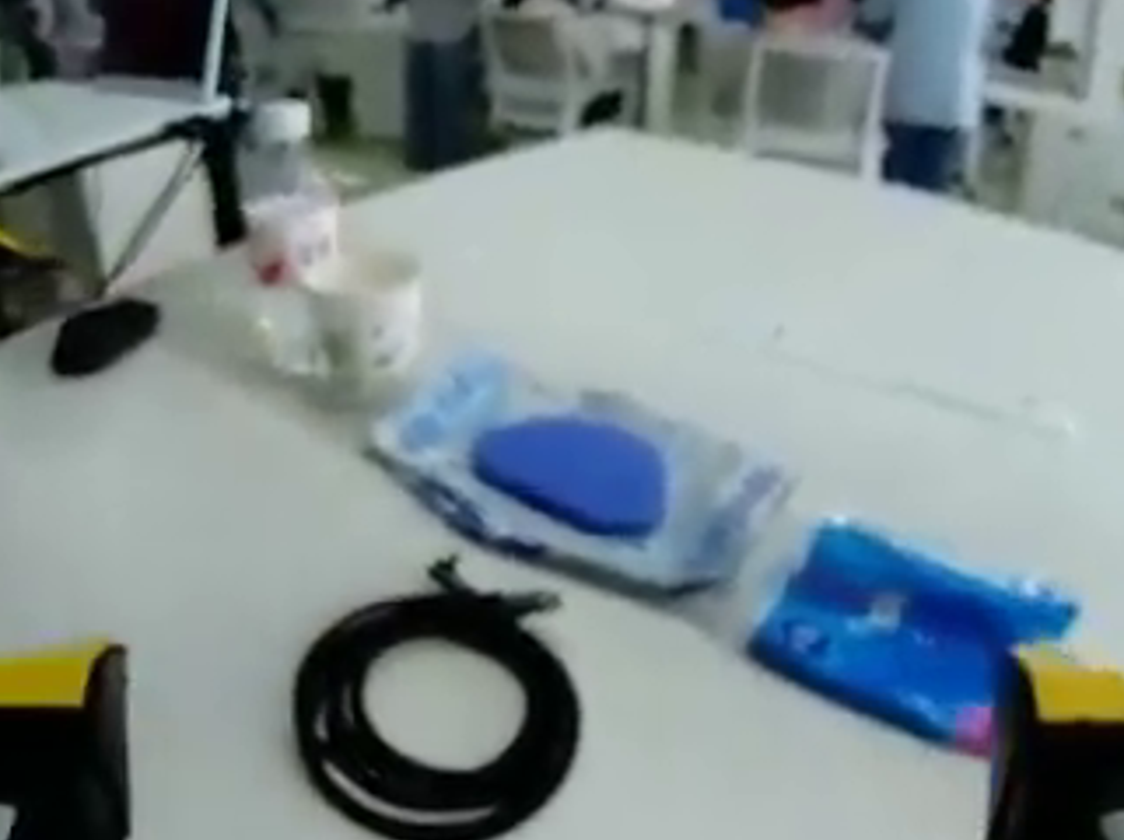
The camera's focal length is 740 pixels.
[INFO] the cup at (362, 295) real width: 0.07 meters.
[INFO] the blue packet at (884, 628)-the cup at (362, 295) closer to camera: The blue packet.
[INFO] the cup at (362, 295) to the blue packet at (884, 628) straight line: 0.32 meters.
